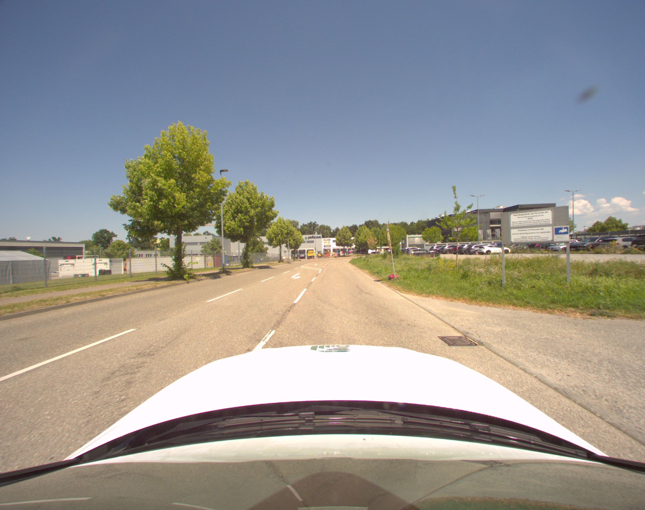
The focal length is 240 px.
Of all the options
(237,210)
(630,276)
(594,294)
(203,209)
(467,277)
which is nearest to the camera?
(594,294)

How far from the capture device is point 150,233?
14120mm

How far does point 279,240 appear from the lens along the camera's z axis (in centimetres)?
3873

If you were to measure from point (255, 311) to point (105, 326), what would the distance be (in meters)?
3.14

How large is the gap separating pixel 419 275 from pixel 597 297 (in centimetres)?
713

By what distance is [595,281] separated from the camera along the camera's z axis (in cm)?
619

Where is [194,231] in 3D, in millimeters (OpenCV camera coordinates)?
(-8140, -1335, 14826)

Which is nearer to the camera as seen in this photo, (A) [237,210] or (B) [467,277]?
(B) [467,277]

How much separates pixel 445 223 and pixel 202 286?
1339 centimetres

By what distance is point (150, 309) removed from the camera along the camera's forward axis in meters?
6.96

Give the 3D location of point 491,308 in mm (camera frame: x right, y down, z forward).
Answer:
(4249, 1389, 6218)

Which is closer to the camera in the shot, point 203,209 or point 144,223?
point 144,223

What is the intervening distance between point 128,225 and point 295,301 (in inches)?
479

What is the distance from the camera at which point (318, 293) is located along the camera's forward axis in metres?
9.35

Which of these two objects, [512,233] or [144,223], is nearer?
[512,233]

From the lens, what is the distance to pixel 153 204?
11294 mm

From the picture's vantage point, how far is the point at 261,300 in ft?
26.5

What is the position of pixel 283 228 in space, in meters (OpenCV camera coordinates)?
(-7.08, -4.07, 39.45)

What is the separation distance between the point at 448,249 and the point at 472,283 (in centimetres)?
4076

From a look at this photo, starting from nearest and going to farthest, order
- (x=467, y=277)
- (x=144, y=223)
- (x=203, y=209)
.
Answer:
(x=467, y=277), (x=144, y=223), (x=203, y=209)

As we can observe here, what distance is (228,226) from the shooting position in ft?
71.7

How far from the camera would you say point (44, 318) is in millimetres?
5964

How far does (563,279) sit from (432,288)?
3.51 m
